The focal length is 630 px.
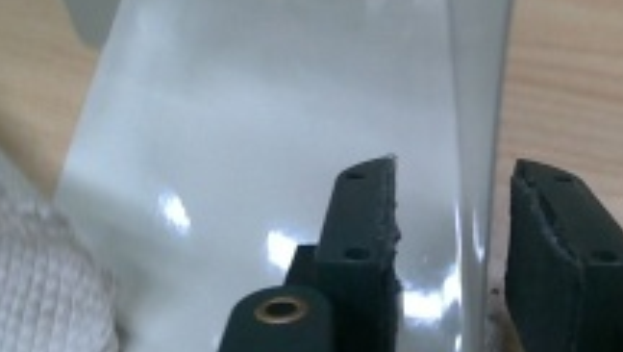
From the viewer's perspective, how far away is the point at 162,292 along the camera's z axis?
122 millimetres

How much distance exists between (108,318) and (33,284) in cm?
1.9

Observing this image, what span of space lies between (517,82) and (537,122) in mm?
12

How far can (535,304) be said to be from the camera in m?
0.079

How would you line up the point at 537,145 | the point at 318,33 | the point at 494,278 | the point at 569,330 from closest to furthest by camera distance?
the point at 569,330, the point at 494,278, the point at 537,145, the point at 318,33

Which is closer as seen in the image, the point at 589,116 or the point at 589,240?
the point at 589,240

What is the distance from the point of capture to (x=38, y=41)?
0.558 ft

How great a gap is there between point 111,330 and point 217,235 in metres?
0.026

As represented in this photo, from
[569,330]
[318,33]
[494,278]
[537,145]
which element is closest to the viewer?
[569,330]

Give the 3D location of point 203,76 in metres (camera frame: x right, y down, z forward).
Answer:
(-0.024, -0.023, 0.151)

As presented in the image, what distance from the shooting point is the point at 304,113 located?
141 millimetres

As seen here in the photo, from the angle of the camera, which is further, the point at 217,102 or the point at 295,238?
the point at 217,102

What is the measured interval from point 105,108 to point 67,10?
1.59 inches

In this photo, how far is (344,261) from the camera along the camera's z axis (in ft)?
0.226

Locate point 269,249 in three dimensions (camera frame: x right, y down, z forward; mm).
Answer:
(-7, 13, 113)

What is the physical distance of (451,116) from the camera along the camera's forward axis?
0.440 ft

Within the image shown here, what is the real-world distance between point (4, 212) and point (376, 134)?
0.233ft

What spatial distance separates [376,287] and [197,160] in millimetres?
77

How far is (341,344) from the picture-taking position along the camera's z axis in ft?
0.236

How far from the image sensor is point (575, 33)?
146 millimetres

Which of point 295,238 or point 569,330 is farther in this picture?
point 295,238

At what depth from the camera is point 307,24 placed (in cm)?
15.6

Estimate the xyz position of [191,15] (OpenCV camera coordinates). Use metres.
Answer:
(-0.029, -0.040, 0.163)
